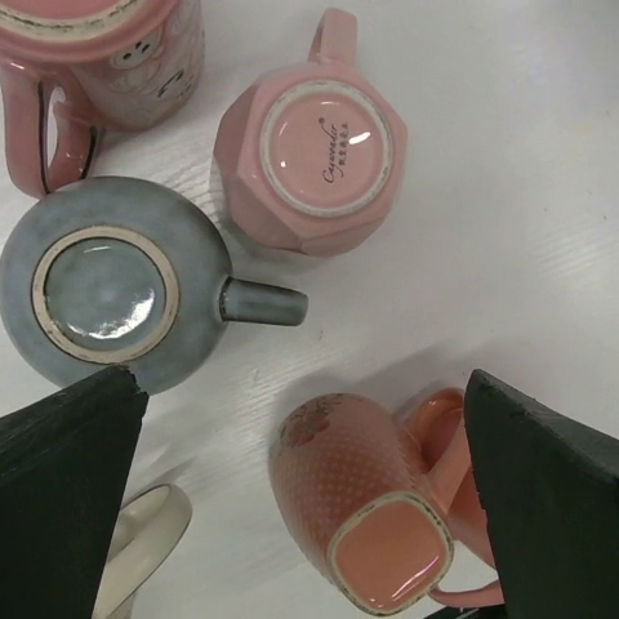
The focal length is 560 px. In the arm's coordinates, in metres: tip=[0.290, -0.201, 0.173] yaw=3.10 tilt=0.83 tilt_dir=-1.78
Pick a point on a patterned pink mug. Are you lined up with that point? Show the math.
Patterned pink mug: at (364, 499)
Where the gripper would land if it went straight down: (260, 322)
Gap right in the image ≈ 0.035 m
Gap up in the image ≈ -0.064 m
Image right, in the arm's axes = (cos(yaw), sin(yaw)) = (cos(3.10), sin(3.10)) = (-0.999, 0.042)
Image up, in the arm's axes = (-sin(yaw), cos(yaw)) = (-0.042, -0.999)
Move = gap right × image right + gap up × image up = 0.035 × (-0.999, 0.042) + (-0.064) × (-0.042, -0.999) = (-0.032, 0.065) m
Goal = tip + move = (0.290, -0.201) + (-0.032, 0.065) = (0.258, -0.136) m
Distance to move = √((-0.032)² + 0.065²) = 0.072 m
Lined up (within 0.02 m)? 0.072 ≥ 0.02, so no
